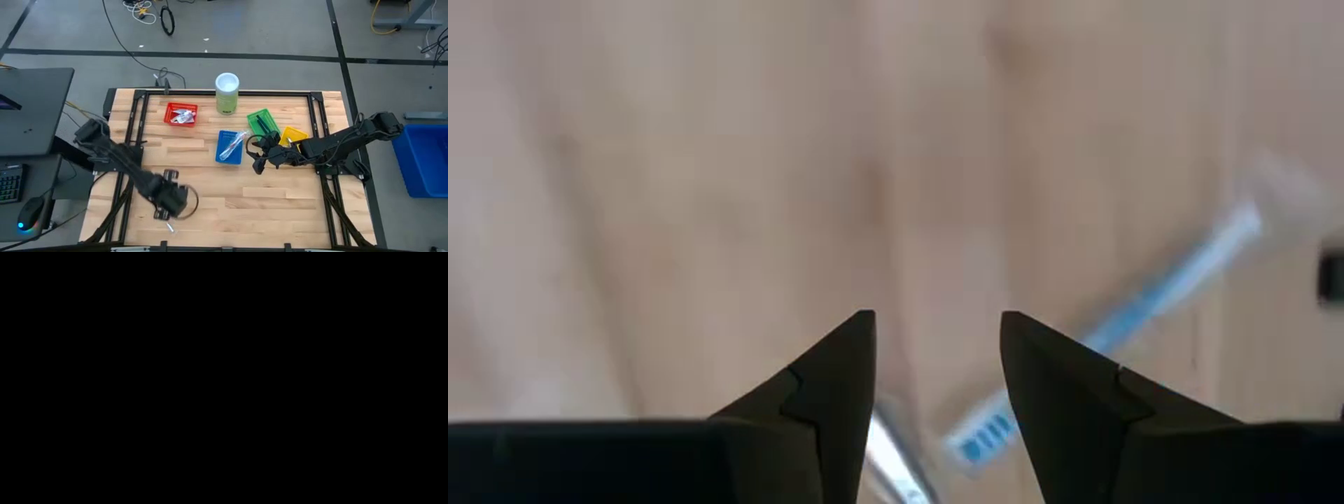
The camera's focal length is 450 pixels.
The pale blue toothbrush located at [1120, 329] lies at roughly 19.9 centimetres from the camera.
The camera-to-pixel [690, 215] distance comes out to 19.7 centimetres.
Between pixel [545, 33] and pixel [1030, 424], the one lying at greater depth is pixel [545, 33].
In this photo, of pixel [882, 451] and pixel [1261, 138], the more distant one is pixel [882, 451].
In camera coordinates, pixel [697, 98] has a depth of 18.3 centimetres.
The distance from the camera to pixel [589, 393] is 22.3 centimetres.
